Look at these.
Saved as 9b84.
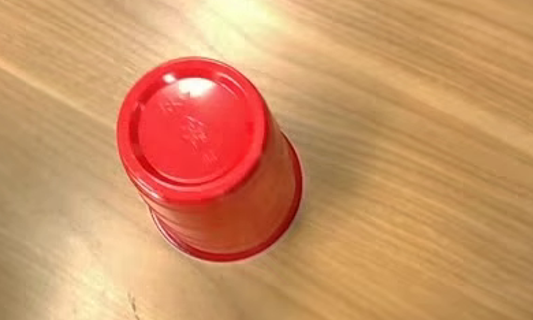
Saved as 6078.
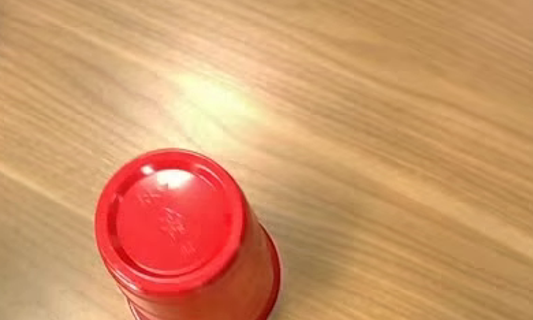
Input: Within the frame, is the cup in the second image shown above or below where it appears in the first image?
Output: Below
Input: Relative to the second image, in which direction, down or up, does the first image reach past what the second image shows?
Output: Down
